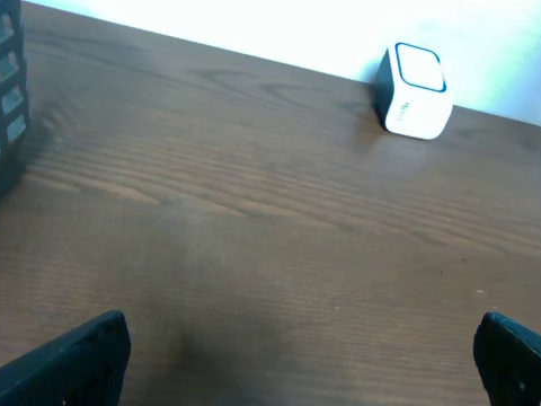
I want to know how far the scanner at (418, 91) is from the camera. ~46.2 cm.
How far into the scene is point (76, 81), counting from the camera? ~41.8 cm.
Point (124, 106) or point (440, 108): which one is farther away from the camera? Point (440, 108).
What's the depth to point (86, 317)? ~23.4 cm.
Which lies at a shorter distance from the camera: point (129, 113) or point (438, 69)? Point (129, 113).
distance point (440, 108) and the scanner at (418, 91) ~3.9 cm.
